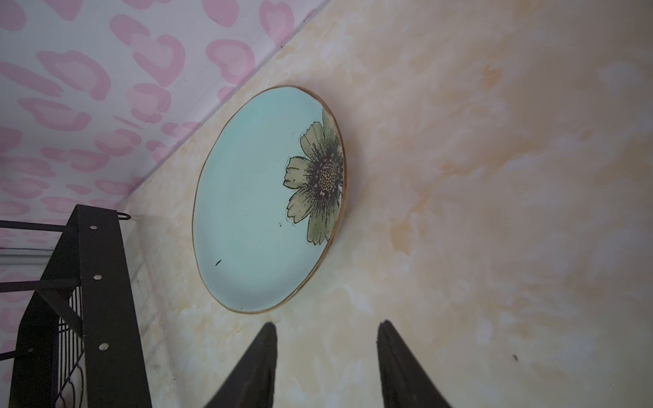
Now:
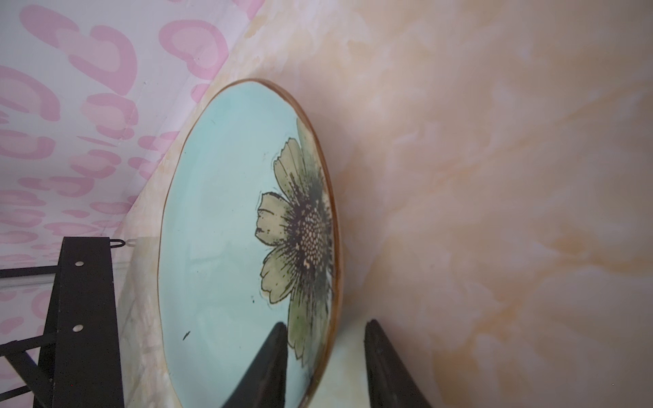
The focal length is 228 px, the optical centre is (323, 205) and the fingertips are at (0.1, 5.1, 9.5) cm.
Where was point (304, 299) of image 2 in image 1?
[320, 212]
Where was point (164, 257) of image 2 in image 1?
[199, 211]
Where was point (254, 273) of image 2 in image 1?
[281, 208]
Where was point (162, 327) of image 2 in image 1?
[197, 260]
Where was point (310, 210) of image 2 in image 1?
[326, 162]
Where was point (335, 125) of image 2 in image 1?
[342, 117]
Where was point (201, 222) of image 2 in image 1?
[234, 182]
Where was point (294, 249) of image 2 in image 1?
[313, 187]
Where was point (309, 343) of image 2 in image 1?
[325, 232]
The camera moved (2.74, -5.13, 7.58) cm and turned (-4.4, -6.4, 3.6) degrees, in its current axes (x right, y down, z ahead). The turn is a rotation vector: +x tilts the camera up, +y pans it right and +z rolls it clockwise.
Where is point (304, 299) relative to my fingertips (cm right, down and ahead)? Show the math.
In image 1: (320, 212)
Lens distortion: small
Corrected for the turn = (320, 212) rotated by (4.4, 6.4, -3.6) degrees = (345, 194)
Shift in y = 194 − 299 = -105 px
Pixels from centre = 194 − 205 = -11 px
Depth = (focal length × move down − pixels from centre × move ahead) / shift = (228 × (-5.13) − (-11) × 7.58) / (-105) = (-1169.64 − (-83.38)) / (-105) = -1086.26 / (-105) = 10.3 cm
Right of the camera ≈ -0.9 cm
Down from the camera ≈ 4.0 cm
Offset = (right, down, depth) − fingertips = (-0.9, 4.0, 10.3) − (0.1, 5.1, 9.5) = (-1.0, -1.1, 0.8) cm
Would closing now pinch that exact spot? maybe
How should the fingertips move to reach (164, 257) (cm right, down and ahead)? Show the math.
In image 1: (199, 211)
Lens distortion: small
Corrected for the turn = (199, 211) rotated by (4.4, 6.4, -3.6) degrees = (230, 200)
Shift in x = 230 − 164 = 66 px
Pixels from centre = 230 − 323 = -93 px
Depth = (focal length × move right − pixels from centre × move ahead) / shift = (228 × 2.74 − (-93) × 7.58) / 66 = (624.72 − (-704.94)) / 66 = 1329.66 / 66 = 20.1 cm
Right of the camera ≈ -14.0 cm
Down from the camera ≈ 4.3 cm
Offset = (right, down, depth) − fingertips = (-14.0, 4.3, 20.1) − (0.1, 5.1, 9.5) = (-14.1, -0.8, 10.6) cm
Would closing now pinch that exact spot? no
